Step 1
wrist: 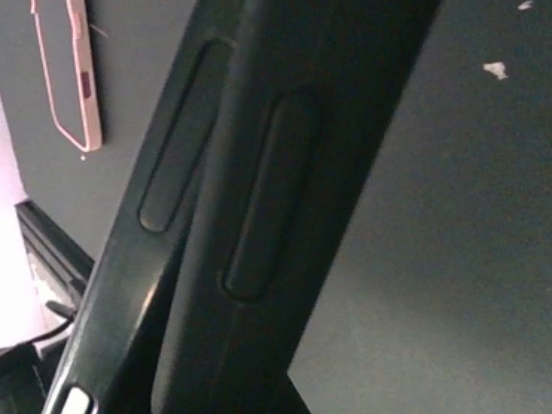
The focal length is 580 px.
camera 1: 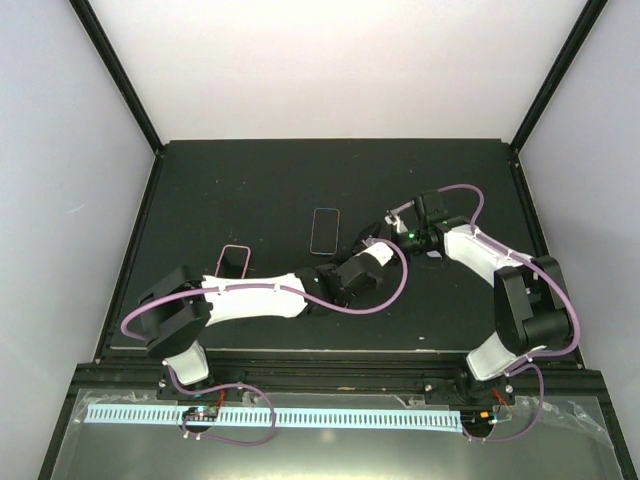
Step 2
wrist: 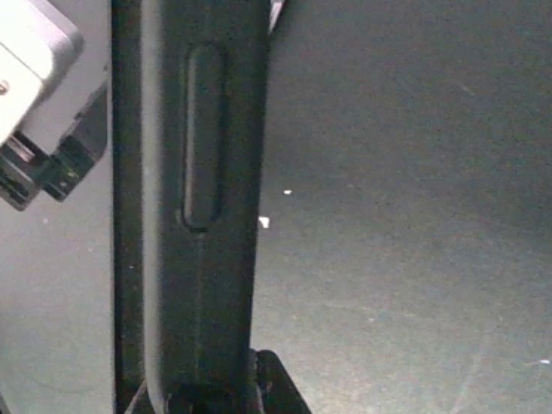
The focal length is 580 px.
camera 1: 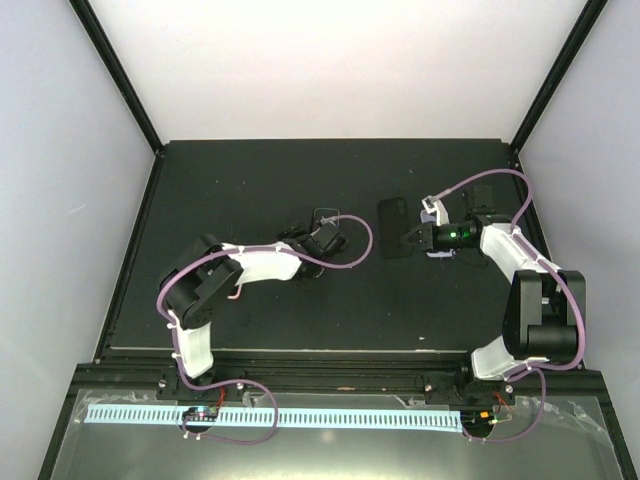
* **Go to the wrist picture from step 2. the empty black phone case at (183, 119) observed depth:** 5.8 centimeters
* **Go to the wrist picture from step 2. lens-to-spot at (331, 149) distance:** 24.3 centimeters
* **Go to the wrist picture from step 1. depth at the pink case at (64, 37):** 37.5 centimeters
